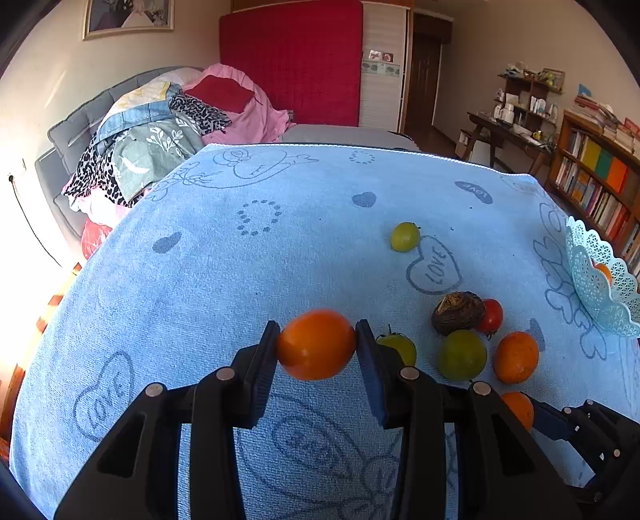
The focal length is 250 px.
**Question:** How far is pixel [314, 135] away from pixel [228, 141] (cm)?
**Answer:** 89.1 cm.

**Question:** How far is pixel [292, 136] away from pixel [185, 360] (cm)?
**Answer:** 184.9 cm.

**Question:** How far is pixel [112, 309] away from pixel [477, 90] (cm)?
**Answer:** 404.0 cm.

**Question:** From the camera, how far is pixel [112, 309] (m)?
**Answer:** 0.161 m.

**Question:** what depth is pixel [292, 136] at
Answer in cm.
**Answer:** 167.4 cm.

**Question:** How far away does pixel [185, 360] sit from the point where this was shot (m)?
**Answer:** 0.141 m.

